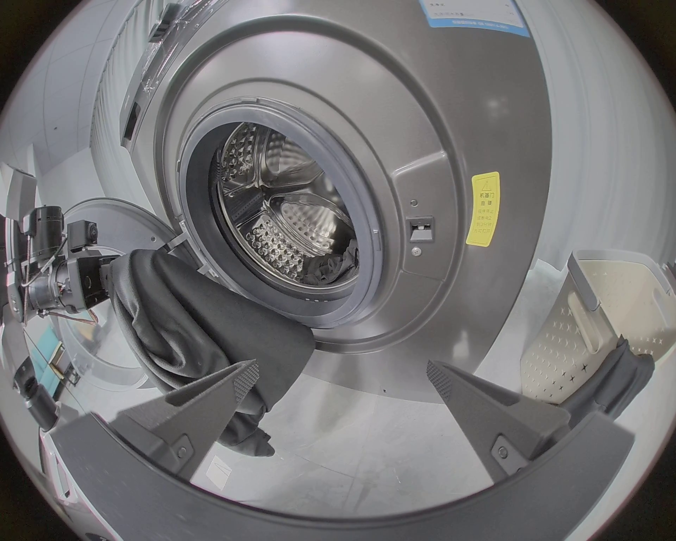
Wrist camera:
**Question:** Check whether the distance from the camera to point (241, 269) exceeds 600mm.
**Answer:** no

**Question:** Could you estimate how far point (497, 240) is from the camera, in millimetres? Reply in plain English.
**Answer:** Roughly 110mm from the viewpoint.

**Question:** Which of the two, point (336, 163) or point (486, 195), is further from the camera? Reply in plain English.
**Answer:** Looks like point (336, 163).

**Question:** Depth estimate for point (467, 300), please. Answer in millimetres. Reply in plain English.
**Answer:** Somewhere near 154mm.

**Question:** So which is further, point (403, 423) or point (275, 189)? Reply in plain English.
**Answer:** Point (275, 189), it's more distant.

